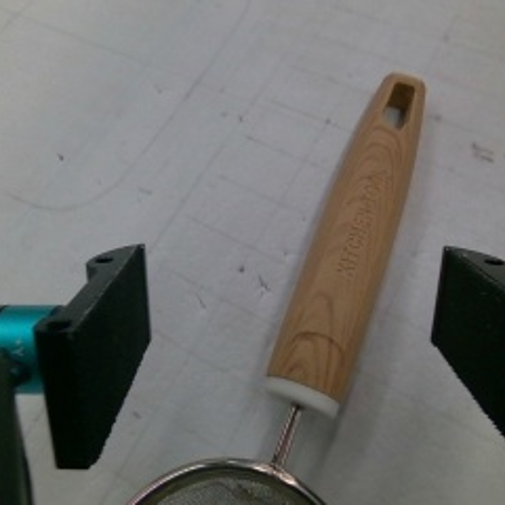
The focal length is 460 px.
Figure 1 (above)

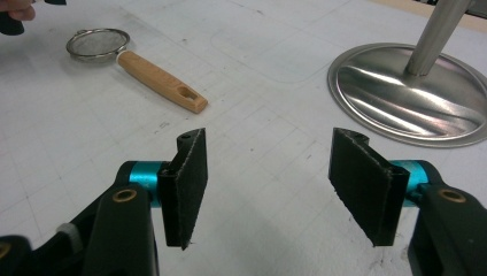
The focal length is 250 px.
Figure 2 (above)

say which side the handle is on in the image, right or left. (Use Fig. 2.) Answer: Left
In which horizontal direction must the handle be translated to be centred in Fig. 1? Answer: Left
